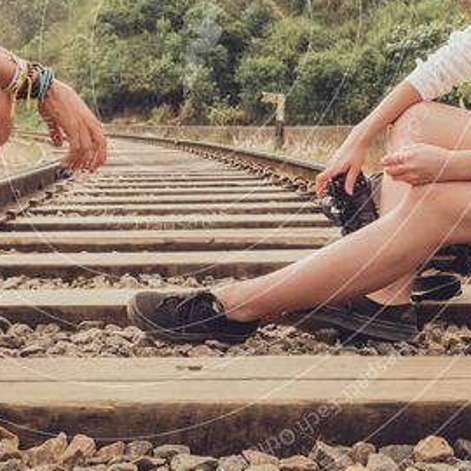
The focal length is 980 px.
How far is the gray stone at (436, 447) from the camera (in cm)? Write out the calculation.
Edges: (413, 451), (454, 451)
Physical span ≈ 4.5 cm
Apparent span = 454 − 413 = 41 px
Distance from the camera = focal length × physical span ÷ apparent span = 980 × 4.5 ÷ 41 = 107.6 cm
